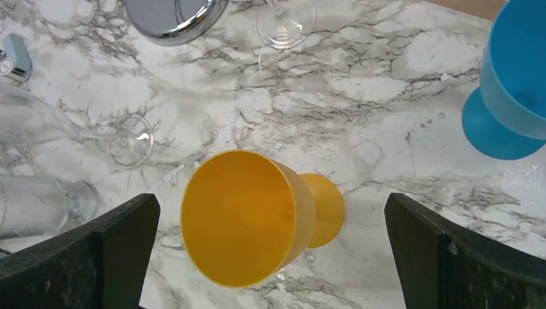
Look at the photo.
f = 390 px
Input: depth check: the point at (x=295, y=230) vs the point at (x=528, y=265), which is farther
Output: the point at (x=295, y=230)
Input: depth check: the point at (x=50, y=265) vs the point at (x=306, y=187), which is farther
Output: the point at (x=306, y=187)
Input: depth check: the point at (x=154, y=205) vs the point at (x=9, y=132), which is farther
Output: the point at (x=9, y=132)
